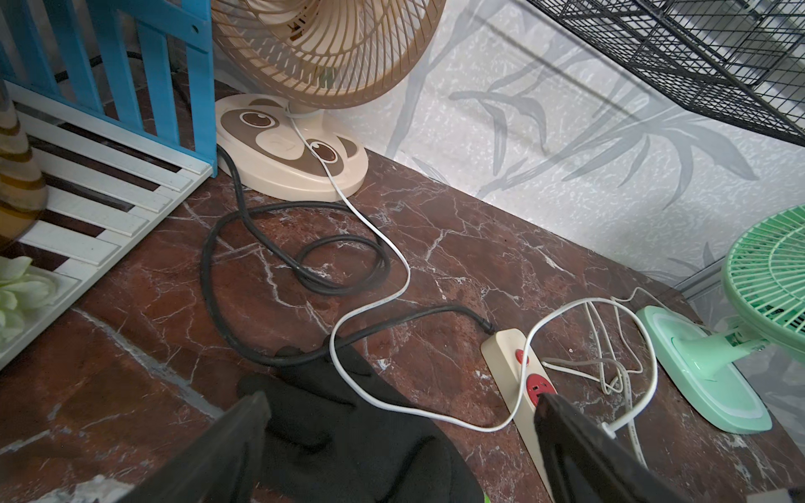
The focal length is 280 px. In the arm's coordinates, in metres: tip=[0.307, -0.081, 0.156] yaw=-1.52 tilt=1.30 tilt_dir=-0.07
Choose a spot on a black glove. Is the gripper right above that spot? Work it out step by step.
Black glove: at (345, 451)
Going straight down, the gripper lands at: (319, 482)
Error right in the picture ~ 0.015 m
Error up in the picture ~ 0.017 m
Picture right, in the arm's axes = (cos(yaw), sin(yaw)) = (cos(-1.52), sin(-1.52)) = (0.051, -0.999)
Picture up, in the arm's axes = (-sin(yaw), cos(yaw)) = (0.999, 0.051)
Move = error right * picture right + error up * picture up = 0.015 * (0.051, -0.999) + 0.017 * (0.999, 0.051) = (0.018, -0.014) m
Goal = tip + move = (0.307, -0.081) + (0.018, -0.014) = (0.325, -0.095) m
Distance to move = sqrt(0.018**2 + (-0.014)**2) = 0.023 m
Lined up (within 0.02 m)? 0.023 >= 0.02, so no
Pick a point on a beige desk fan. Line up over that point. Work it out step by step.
Beige desk fan: at (328, 53)
Going straight down, the gripper lands at: (319, 482)
Error right in the picture ~ -0.081 m (as if seen from straight overhead; perspective puts the point's pixel right of the landing spot)
Error up in the picture ~ 0.292 m
Picture right, in the arm's axes = (cos(yaw), sin(yaw)) = (cos(-1.52), sin(-1.52)) = (0.051, -0.999)
Picture up, in the arm's axes = (-sin(yaw), cos(yaw)) = (0.999, 0.051)
Move = error right * picture right + error up * picture up = -0.081 * (0.051, -0.999) + 0.292 * (0.999, 0.051) = (0.288, 0.096) m
Goal = tip + move = (0.307, -0.081) + (0.288, 0.096) = (0.595, 0.015) m
Distance to move = sqrt(0.288**2 + 0.096**2) = 0.304 m
Lined up before moving (within 0.02 m)? 0.304 >= 0.02, so no
